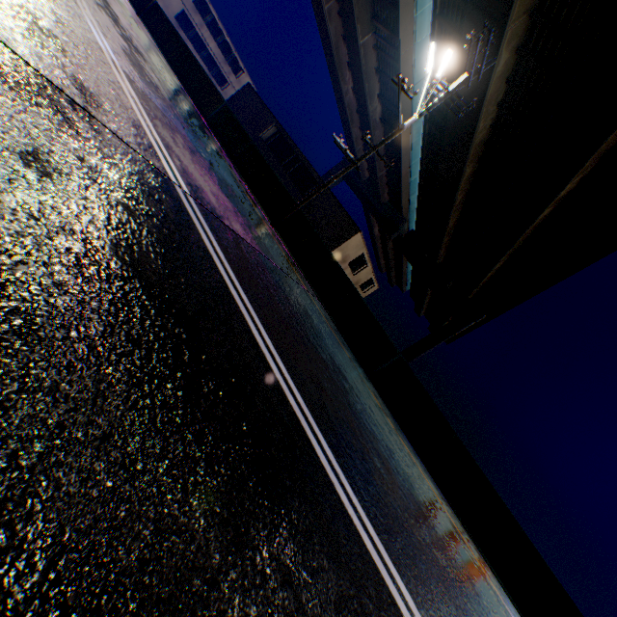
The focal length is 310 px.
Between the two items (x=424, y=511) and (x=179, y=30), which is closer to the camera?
(x=424, y=511)

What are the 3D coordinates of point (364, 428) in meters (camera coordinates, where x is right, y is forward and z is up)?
(0.98, 5.36, -2.09)

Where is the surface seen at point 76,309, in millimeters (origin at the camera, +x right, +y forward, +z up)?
(-1113, 1481, -7)

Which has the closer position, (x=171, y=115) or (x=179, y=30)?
(x=171, y=115)

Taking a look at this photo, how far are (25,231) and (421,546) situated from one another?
5286 mm

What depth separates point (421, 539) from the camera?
4.32 m

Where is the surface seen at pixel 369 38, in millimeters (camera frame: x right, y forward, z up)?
(4856, 24469, 21448)

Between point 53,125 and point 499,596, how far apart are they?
11.4m

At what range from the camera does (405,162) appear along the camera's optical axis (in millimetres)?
35500

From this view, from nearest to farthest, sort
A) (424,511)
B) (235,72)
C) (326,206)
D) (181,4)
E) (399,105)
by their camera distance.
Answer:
(424,511), (399,105), (326,206), (181,4), (235,72)

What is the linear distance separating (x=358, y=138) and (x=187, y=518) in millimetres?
46986

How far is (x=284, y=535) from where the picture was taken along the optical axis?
1.83 meters

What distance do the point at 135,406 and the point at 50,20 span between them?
5071 millimetres

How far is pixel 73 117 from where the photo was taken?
2697mm

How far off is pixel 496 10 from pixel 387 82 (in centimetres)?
1429

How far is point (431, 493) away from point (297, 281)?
6.52 meters

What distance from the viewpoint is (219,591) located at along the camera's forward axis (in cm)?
126

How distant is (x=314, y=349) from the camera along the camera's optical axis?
565 cm

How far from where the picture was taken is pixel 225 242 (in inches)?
182

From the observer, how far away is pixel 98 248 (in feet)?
6.27

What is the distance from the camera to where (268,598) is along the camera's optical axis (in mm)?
1454

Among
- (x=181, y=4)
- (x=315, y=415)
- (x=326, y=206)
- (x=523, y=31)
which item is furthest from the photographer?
(x=181, y=4)

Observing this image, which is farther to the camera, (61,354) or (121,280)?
(121,280)
